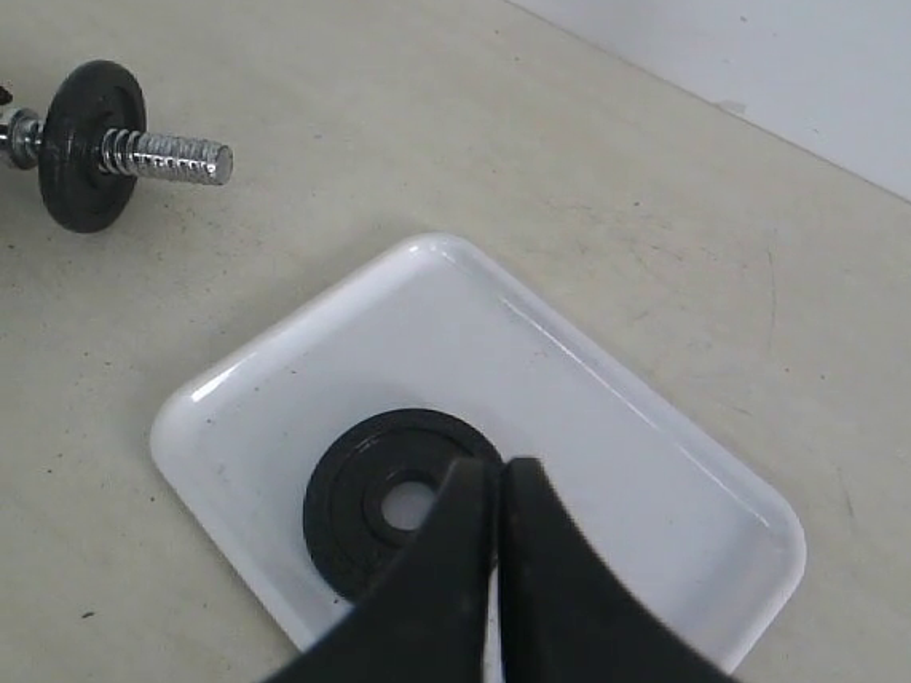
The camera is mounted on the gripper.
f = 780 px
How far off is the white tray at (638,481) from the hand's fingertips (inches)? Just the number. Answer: 10.6
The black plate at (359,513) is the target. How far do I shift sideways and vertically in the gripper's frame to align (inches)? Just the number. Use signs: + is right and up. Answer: -2.5, -5.4
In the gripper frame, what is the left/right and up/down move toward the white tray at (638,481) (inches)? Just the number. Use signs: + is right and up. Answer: 2.6, -5.5
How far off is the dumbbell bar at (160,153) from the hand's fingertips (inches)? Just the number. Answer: 14.4
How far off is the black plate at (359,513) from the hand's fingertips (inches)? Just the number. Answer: 9.7
